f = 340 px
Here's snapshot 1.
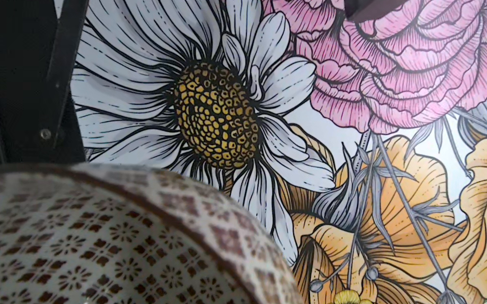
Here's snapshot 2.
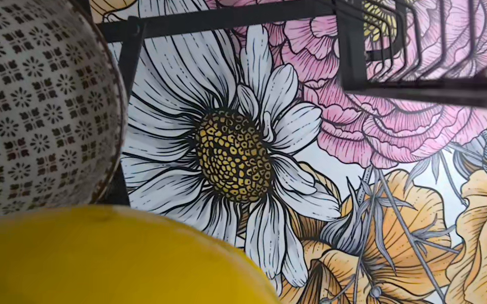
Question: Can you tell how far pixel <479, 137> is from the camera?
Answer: 13.7in

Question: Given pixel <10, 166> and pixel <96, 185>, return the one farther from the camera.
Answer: pixel <10, 166>

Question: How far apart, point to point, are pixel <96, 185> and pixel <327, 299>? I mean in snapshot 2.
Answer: 13.1in

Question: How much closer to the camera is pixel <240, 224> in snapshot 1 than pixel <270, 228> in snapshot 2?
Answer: 12.1in

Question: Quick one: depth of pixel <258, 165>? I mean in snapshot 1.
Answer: 13.9in

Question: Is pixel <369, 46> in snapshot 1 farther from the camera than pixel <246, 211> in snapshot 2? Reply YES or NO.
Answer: NO

